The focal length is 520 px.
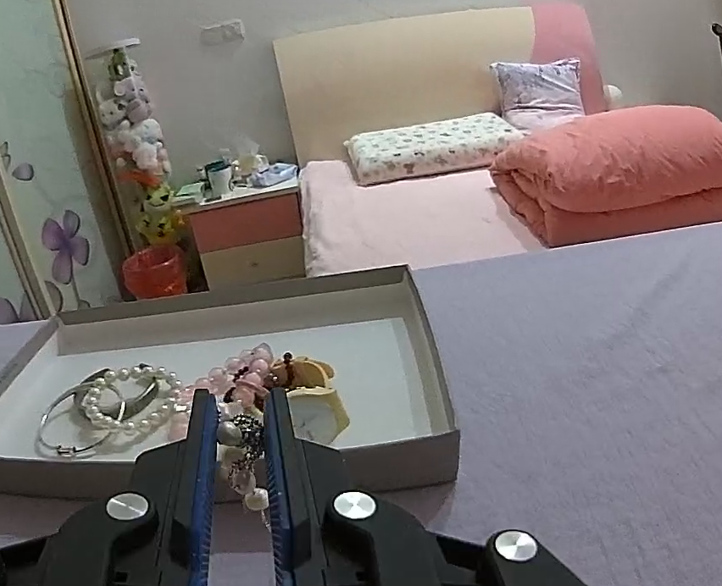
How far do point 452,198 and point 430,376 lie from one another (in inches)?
52.86

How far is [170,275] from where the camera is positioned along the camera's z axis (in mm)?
1979

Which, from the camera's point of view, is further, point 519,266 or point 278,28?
point 278,28

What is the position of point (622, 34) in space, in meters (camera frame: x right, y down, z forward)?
(1.377, -1.224, 2.141)

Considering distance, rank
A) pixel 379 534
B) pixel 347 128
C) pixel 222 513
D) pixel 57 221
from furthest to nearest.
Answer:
pixel 347 128, pixel 57 221, pixel 222 513, pixel 379 534

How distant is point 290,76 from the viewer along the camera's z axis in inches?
81.37

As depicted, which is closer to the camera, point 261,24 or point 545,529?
point 545,529

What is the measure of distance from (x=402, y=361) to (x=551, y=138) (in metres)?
1.108

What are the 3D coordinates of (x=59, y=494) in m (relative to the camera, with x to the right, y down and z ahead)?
(-0.172, 0.125, 0.257)

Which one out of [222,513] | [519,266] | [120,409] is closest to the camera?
[222,513]

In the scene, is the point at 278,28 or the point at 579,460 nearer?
the point at 579,460

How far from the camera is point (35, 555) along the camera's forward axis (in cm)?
6.0

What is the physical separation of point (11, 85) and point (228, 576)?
6.133 ft

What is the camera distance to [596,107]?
2.183 metres

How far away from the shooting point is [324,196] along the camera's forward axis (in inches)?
71.06

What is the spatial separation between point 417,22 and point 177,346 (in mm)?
2044

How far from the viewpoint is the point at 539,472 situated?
254 millimetres

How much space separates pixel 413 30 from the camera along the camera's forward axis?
80.17 inches

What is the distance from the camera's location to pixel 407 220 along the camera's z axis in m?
1.481

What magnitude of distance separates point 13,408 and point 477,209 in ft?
4.444

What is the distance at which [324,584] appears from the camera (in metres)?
0.064

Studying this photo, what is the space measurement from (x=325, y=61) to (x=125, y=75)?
0.844 m

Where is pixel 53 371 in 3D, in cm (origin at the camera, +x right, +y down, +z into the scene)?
(-26.5, 7.2, 39.7)
